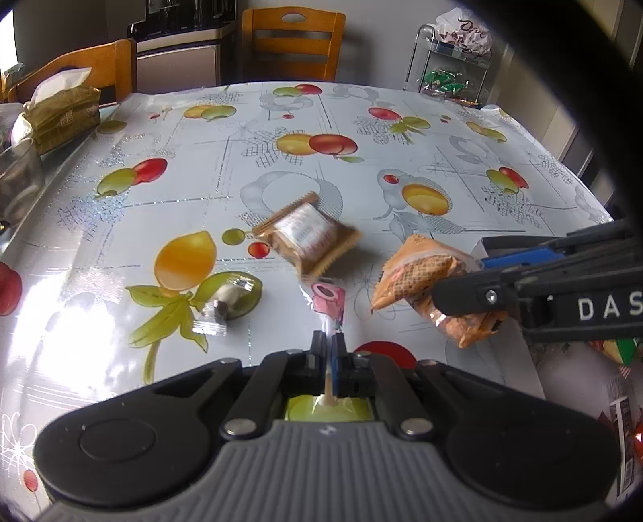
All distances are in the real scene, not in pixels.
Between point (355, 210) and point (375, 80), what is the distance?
131.9cm

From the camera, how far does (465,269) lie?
13.5 centimetres

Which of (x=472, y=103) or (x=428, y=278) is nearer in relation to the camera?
(x=428, y=278)

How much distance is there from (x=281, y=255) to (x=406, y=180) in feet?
0.603

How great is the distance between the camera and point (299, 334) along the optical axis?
0.195 m

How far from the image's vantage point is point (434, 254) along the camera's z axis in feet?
0.463

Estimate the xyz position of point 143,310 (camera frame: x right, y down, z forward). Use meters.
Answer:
(-0.134, 0.031, 0.188)

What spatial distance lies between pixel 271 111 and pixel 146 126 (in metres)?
0.201

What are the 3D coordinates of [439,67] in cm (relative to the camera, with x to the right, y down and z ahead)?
(53.5, -95.8, 111.5)

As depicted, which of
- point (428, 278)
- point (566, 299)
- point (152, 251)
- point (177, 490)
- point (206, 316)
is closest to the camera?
point (177, 490)

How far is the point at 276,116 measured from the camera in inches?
15.55

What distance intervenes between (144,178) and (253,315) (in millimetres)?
222

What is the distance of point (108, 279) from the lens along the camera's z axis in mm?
197

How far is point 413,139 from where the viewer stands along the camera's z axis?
399mm

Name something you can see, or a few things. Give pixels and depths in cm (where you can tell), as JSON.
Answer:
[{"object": "clear-wrapped candy", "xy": [225, 301]}, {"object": "brown biscuit packet", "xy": [307, 237], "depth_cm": 21.3}, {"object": "thin pink snack packet", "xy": [328, 295], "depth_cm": 16.9}, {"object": "fruit-print table", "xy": [200, 193], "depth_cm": 27.3}, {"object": "tissue pack", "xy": [60, 116]}, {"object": "wire rack", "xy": [445, 76]}]

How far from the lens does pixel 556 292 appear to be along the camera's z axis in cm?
6.4

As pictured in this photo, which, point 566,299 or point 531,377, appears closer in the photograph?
point 566,299

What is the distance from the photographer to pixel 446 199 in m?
0.311
